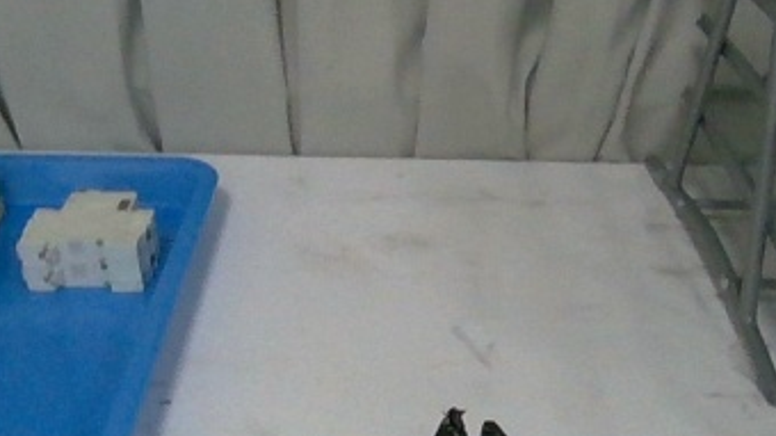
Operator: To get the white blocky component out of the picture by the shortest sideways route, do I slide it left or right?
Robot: left
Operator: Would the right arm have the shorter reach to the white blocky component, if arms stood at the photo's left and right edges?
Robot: no
